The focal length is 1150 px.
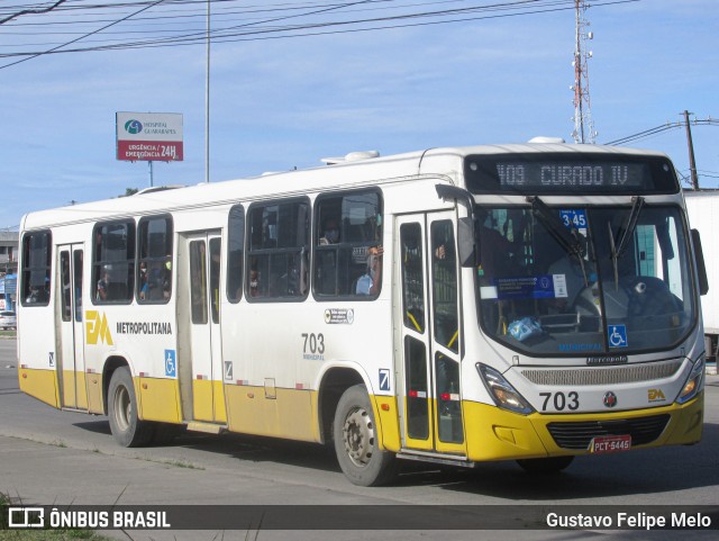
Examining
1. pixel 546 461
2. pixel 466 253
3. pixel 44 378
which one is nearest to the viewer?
pixel 466 253

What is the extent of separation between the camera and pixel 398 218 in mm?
10844

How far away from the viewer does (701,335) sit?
10555 mm

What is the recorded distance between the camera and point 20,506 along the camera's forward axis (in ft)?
31.3

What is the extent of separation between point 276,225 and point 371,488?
125 inches

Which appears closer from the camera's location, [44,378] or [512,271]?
[512,271]

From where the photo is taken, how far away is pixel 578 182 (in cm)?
1049

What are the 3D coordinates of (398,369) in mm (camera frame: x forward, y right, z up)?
(10711, 361, -921)

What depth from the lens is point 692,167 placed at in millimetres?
49750

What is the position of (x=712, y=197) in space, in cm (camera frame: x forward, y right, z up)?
(2448, 753, 156)

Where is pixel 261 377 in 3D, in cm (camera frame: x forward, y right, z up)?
(1275, -109, -118)

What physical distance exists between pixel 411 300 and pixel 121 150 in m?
58.6

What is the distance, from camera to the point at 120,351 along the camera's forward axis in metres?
15.6

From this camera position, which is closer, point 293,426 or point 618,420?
point 618,420

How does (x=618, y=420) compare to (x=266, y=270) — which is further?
(x=266, y=270)

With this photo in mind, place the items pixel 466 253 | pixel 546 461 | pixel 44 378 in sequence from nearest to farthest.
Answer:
pixel 466 253 → pixel 546 461 → pixel 44 378

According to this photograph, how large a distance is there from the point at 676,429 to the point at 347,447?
10.5 ft

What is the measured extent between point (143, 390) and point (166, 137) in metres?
55.4

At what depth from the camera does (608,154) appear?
35.1 ft

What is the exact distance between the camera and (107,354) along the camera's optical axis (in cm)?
1593

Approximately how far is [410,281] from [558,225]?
1.47 meters

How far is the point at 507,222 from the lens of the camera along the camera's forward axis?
33.2 ft

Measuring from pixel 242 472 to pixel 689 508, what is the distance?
16.7ft
